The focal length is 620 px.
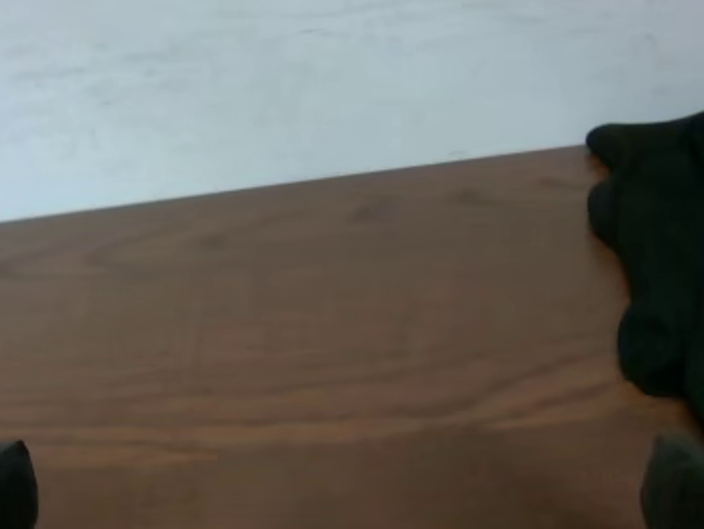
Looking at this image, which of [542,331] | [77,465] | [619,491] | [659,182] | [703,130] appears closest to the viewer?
[619,491]

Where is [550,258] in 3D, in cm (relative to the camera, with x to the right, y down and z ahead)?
(14.0, -0.4, 44.2)

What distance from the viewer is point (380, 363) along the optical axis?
37.2 cm

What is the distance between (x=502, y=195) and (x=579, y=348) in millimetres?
204

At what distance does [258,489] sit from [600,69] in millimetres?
462

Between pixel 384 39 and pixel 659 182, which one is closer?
pixel 659 182

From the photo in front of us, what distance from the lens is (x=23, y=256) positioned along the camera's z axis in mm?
553

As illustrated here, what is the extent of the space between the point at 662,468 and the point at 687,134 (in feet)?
1.684

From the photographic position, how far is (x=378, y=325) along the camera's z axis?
1.321ft

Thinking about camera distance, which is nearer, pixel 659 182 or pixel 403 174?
pixel 659 182

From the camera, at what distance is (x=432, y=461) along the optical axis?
30.5cm

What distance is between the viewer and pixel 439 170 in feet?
1.940

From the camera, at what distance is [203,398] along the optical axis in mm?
365

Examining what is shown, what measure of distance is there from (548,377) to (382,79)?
0.316 meters

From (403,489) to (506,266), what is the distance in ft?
0.661

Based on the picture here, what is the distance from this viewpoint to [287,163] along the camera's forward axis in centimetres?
59.0

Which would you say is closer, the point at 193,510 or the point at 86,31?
the point at 193,510

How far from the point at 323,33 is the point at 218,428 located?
0.346 metres

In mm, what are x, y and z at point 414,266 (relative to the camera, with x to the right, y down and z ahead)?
(46, 1, 457)

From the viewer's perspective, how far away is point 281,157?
58.7 cm

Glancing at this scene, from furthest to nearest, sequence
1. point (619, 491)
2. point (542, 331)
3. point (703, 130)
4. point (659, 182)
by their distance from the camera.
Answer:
point (703, 130), point (659, 182), point (542, 331), point (619, 491)

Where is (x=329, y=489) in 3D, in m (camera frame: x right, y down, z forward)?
(-0.011, 0.108, 0.298)

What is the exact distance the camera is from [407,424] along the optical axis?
12.86 inches
